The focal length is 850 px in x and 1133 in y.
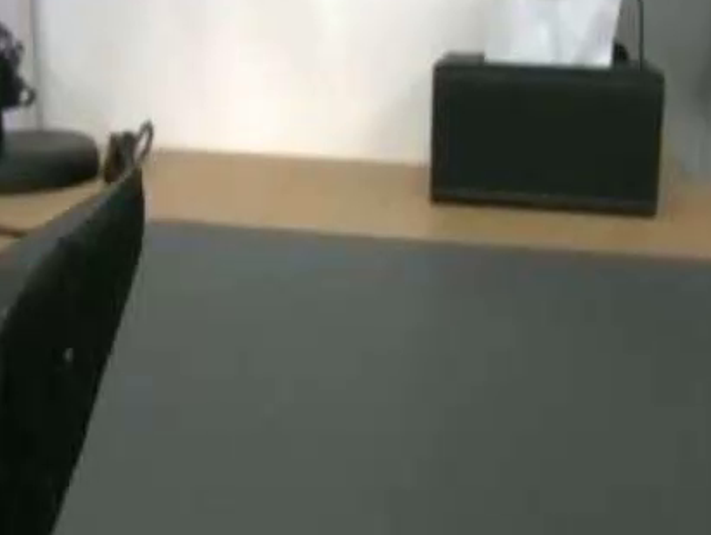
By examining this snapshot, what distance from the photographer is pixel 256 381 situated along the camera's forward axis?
0.442 metres

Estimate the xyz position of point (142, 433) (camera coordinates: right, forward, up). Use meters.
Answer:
(-0.099, 0.399, -0.058)

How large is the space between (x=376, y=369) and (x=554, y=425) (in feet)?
0.332

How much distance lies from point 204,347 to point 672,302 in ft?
0.949

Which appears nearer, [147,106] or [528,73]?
[528,73]

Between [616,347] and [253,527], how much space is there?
23.3cm

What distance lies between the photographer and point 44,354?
0.331 feet

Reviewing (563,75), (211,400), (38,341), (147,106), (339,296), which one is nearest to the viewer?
(38,341)

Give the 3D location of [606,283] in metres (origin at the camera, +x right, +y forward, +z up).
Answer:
(0.169, 0.559, -0.007)

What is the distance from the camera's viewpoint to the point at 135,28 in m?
0.954

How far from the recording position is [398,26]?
2.920 feet

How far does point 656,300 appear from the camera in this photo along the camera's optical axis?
20.70 inches

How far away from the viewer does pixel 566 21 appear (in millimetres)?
764

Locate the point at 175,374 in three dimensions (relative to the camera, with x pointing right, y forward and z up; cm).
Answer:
(-9.5, 45.1, -4.2)

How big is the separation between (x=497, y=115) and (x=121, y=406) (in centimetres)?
41.0

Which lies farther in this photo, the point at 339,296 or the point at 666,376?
the point at 339,296

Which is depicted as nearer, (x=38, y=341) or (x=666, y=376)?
(x=38, y=341)

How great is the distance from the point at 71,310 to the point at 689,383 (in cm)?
38.5

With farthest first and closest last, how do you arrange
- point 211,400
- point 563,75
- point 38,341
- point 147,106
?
point 147,106
point 563,75
point 211,400
point 38,341

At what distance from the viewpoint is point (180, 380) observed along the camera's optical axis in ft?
1.454

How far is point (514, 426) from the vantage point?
1.298 ft

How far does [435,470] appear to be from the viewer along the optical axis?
0.366 metres

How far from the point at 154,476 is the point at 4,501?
283 mm
